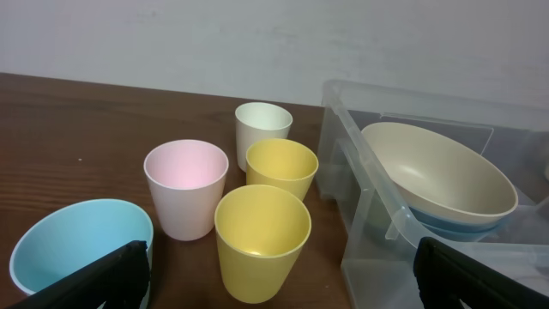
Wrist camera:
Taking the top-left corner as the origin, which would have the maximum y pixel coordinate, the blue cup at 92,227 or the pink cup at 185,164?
the blue cup
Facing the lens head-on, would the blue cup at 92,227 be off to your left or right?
right
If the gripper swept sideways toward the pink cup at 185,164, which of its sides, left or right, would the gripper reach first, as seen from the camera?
right
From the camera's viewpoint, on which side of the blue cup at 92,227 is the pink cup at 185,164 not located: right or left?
left
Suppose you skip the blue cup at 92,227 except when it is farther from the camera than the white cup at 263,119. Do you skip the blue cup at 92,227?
yes
